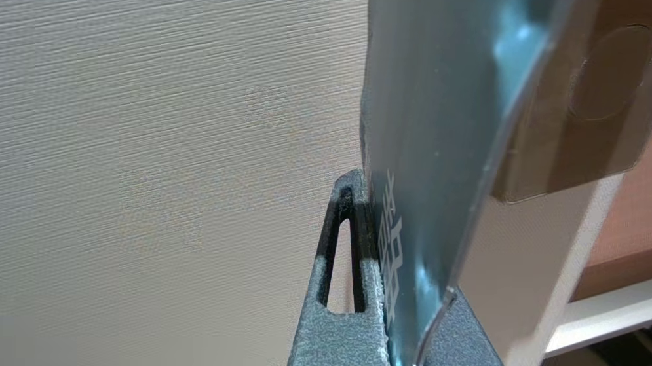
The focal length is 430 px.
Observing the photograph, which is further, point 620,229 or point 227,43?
point 620,229

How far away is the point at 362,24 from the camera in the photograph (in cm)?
14.0

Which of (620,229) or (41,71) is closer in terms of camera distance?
(41,71)

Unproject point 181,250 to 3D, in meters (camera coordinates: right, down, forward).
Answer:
(-0.057, 0.027, 0.168)

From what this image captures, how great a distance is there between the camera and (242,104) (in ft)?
0.468

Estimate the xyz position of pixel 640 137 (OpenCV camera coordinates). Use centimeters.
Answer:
(13.3, -1.9, 18.0)

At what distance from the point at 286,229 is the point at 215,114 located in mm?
59

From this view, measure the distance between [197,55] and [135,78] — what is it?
20 mm

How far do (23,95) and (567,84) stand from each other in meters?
0.175

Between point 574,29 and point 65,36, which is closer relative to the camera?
point 65,36

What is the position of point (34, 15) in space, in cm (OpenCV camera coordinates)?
(-7.6, -4.4, 11.2)

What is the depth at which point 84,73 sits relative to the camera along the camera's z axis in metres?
0.123

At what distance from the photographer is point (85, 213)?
147 mm

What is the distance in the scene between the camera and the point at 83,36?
118 mm

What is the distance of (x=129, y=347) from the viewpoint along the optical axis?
0.188m

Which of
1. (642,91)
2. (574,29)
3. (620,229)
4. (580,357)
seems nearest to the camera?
(574,29)

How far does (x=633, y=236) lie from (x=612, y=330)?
13.2 centimetres

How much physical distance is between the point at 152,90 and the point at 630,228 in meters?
0.664

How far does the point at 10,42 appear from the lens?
4.48 inches

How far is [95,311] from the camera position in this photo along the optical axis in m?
0.172

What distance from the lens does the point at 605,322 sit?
1.880ft

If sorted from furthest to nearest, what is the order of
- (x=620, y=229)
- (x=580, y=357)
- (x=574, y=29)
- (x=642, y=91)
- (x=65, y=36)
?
(x=580, y=357), (x=620, y=229), (x=642, y=91), (x=574, y=29), (x=65, y=36)
